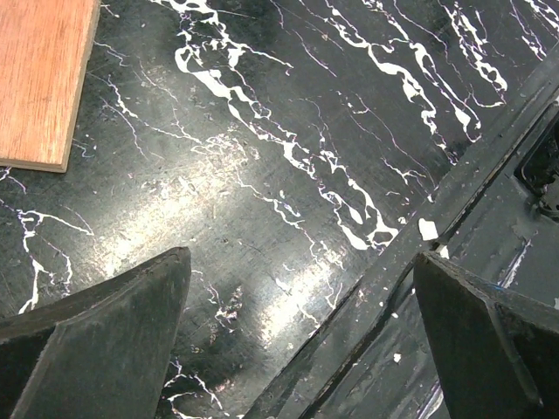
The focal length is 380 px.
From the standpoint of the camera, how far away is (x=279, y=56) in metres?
0.309

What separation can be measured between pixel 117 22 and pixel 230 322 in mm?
223

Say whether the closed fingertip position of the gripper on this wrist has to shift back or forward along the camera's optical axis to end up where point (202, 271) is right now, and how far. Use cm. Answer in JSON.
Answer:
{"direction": "forward", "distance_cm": 9.8}

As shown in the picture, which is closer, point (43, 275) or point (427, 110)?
point (43, 275)

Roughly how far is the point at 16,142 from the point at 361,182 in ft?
0.749

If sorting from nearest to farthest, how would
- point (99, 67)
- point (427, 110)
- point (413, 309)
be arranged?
point (99, 67)
point (413, 309)
point (427, 110)

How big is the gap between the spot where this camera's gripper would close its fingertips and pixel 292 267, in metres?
0.119

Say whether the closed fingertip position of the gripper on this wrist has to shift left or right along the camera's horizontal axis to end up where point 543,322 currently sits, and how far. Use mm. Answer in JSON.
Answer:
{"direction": "right", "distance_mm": 45}

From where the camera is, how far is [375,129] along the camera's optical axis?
319 millimetres

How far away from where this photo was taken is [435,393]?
27.2 cm

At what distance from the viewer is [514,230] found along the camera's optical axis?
0.340 metres

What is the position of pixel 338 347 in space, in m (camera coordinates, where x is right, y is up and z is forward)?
(0.043, -0.099, 0.266)

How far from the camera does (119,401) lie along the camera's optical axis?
0.317ft

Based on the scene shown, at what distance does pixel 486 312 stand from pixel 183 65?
10.30 inches

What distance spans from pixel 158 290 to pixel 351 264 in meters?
0.184

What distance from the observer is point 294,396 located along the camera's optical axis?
0.248 meters

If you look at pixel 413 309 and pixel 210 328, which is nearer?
pixel 210 328

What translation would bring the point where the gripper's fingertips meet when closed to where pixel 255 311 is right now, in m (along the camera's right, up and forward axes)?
(-0.024, -0.048, 0.102)

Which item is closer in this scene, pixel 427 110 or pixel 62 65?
pixel 62 65

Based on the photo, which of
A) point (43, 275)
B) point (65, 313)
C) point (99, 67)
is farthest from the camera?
point (99, 67)

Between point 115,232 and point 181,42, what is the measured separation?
0.148 m

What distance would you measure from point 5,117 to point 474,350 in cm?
26.0

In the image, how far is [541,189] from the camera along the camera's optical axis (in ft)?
1.171

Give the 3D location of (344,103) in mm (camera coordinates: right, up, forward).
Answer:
(55, 89, 316)

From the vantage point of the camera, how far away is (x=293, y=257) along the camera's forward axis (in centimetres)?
26.8

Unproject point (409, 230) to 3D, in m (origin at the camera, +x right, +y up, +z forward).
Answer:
(0.110, -0.018, 0.313)

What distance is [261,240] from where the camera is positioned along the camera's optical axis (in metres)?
0.264
